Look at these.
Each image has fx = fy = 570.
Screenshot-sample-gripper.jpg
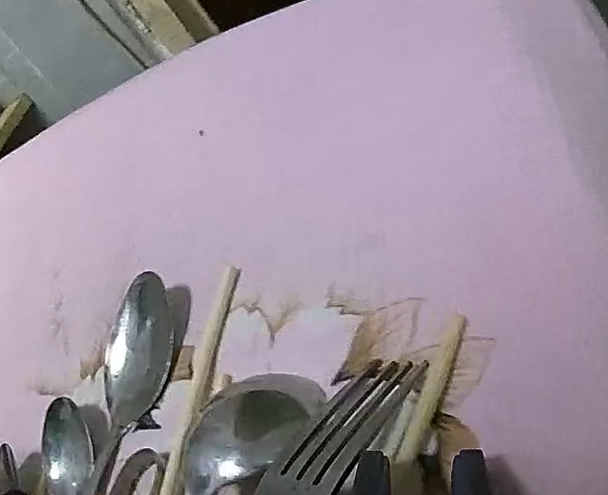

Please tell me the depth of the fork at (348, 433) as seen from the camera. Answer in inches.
5.3
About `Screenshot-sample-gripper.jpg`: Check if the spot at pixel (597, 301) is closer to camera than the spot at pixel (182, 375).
yes
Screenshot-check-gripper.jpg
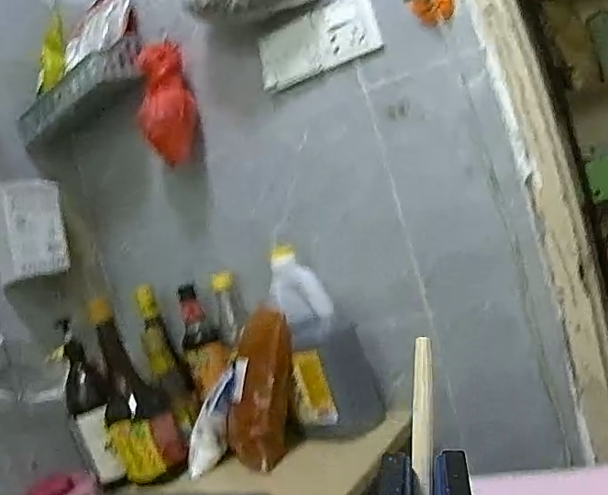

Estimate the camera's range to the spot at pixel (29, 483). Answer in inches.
30.0
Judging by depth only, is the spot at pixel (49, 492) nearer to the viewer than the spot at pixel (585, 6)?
yes
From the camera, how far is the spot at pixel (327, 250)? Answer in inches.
30.2
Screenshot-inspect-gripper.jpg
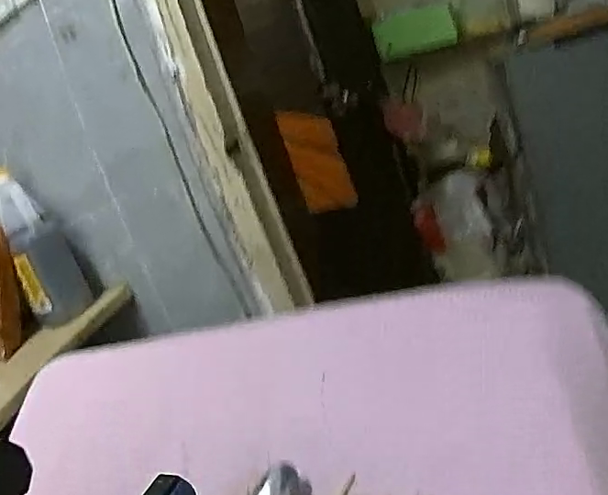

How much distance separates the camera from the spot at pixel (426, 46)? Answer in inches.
65.5
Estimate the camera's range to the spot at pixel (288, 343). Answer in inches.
16.5
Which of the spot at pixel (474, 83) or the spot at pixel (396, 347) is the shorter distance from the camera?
spot at pixel (396, 347)
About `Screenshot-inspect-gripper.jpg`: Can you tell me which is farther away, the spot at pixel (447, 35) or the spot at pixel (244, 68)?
spot at pixel (447, 35)
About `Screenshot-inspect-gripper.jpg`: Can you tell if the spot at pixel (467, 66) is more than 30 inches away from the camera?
yes
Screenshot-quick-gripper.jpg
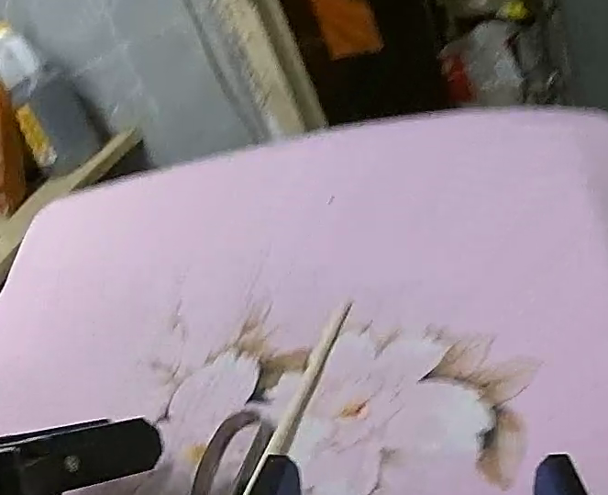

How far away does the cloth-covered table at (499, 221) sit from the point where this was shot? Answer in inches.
10.5
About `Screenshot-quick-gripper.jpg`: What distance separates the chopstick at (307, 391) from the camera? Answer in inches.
9.3
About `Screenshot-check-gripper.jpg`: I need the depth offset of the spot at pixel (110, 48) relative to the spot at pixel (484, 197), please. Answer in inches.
6.3
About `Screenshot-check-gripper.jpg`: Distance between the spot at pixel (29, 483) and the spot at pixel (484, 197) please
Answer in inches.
31.0
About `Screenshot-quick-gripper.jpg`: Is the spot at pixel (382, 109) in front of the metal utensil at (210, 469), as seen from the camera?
no
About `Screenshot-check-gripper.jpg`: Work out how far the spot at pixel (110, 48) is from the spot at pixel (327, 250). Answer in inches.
18.5
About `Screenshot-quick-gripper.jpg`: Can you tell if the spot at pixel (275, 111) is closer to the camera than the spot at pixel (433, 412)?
no
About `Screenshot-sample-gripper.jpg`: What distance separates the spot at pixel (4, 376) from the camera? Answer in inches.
10.5
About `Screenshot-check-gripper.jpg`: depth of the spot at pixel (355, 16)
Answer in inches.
27.3
